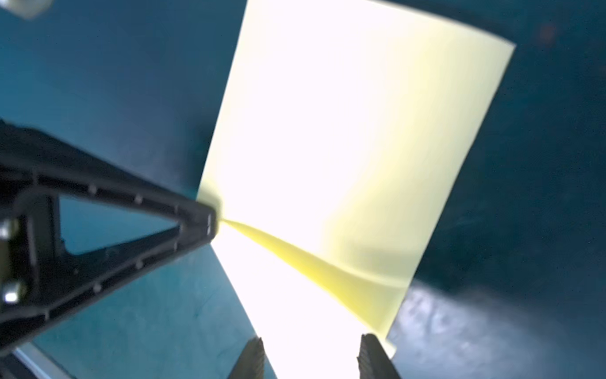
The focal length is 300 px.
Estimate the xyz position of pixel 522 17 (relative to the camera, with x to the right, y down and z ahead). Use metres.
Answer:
(0.073, -0.054, 0.098)

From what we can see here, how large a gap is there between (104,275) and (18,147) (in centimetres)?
4.9

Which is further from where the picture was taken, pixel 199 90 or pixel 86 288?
pixel 199 90

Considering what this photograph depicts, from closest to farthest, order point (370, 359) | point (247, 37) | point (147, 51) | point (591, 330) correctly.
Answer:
point (370, 359)
point (591, 330)
point (247, 37)
point (147, 51)

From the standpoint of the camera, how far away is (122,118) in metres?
0.184

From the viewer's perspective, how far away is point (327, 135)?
127 mm

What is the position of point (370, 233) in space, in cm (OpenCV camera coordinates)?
(2.9, 1.8, 12.8)

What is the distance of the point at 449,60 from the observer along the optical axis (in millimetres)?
108

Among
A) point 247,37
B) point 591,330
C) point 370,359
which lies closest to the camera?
point 370,359

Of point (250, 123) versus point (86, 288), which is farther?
point (250, 123)

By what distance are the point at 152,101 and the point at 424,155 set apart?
150 mm

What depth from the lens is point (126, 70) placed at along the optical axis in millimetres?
177

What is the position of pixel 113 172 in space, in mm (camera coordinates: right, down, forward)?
(-67, -6, 104)

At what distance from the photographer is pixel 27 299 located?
3.88 inches

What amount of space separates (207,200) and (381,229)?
0.088 metres

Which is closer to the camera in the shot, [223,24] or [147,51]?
[223,24]

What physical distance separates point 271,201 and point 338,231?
3.4 cm

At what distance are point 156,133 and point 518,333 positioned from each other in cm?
19.7

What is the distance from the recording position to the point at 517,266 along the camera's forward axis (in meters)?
0.110

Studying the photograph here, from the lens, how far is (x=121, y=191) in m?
0.110

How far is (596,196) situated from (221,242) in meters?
0.151

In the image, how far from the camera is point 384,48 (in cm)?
11.5

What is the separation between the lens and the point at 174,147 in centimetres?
17.0
